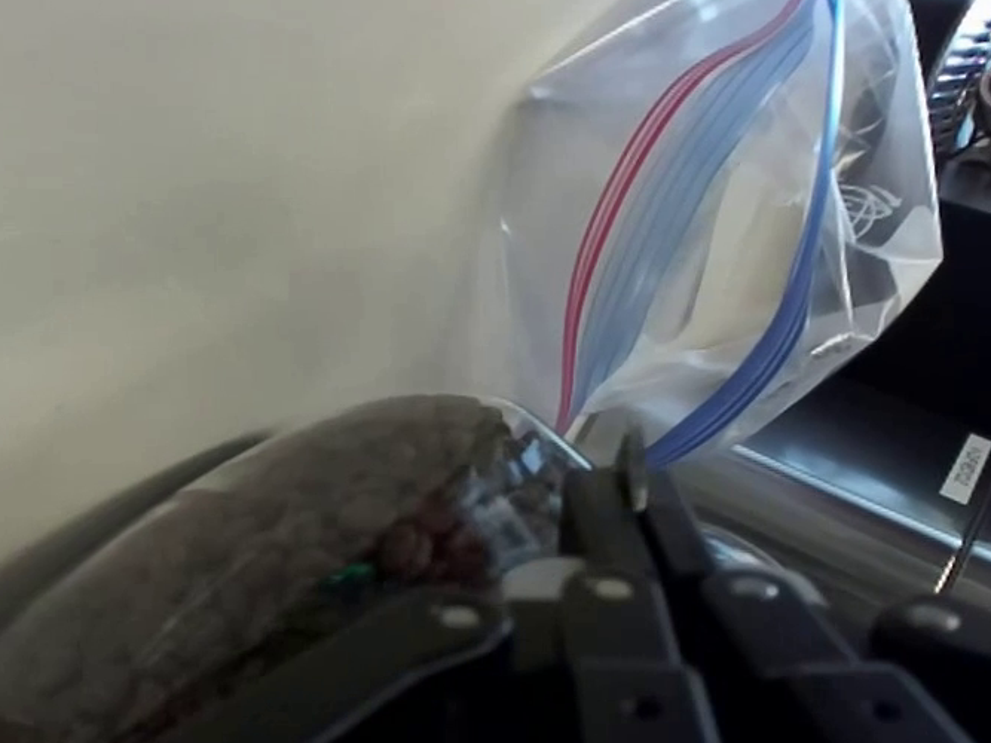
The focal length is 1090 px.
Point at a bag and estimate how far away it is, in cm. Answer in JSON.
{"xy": [721, 238], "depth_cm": 31.7}
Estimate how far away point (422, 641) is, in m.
0.115
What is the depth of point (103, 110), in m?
0.206
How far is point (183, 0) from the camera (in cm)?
21.1
